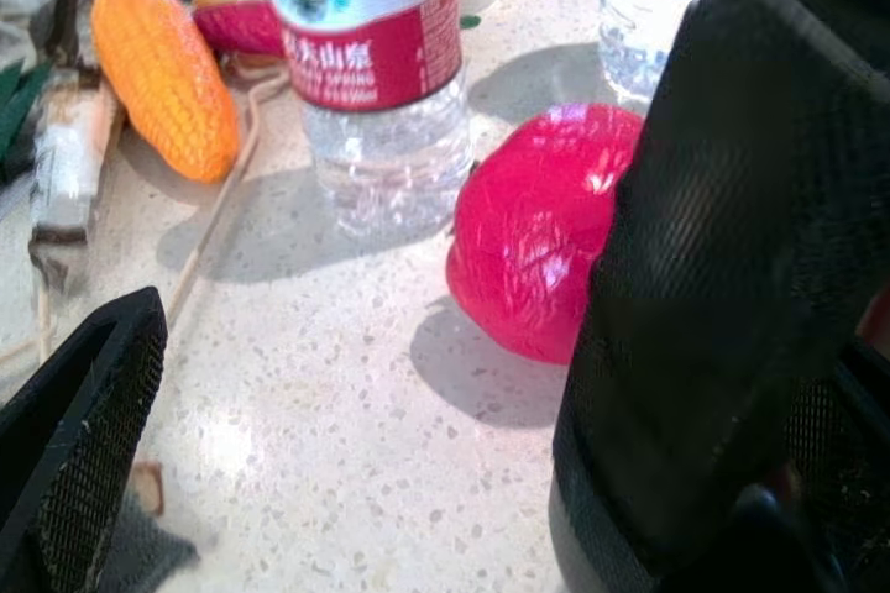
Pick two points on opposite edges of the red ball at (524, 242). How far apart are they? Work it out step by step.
Actual size ≈ 7.5 cm
Edges: (494, 341), (568, 104)
Apparent size = √((568 − 494)² + (341 − 104)²) = 248 px
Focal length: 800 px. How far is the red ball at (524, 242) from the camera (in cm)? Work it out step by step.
Depth = focal length × actual size / apparent size = 800 × 7.5 / 248 = 24.2 cm
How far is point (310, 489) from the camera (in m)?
0.251
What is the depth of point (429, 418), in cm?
26.2
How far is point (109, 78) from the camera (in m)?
0.381
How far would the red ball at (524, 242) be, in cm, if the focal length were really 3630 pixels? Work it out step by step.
Depth = focal length × actual size / apparent size = 3630 × 7.5 / 248 = 109.8 cm
